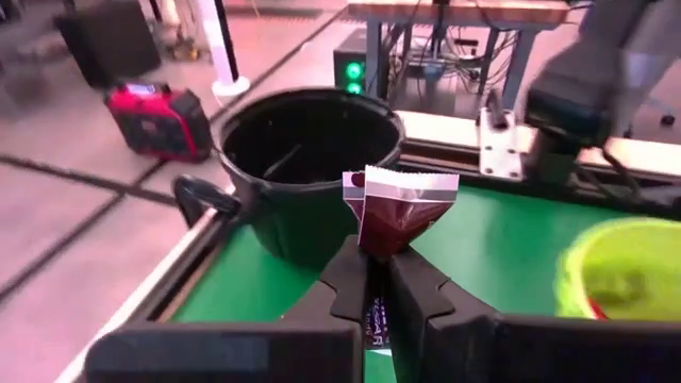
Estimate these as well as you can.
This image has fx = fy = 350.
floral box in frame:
no
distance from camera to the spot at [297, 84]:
9 feet
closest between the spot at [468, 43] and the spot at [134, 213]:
the spot at [134, 213]
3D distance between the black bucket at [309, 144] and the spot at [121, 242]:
5 feet
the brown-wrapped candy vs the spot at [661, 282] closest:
the brown-wrapped candy
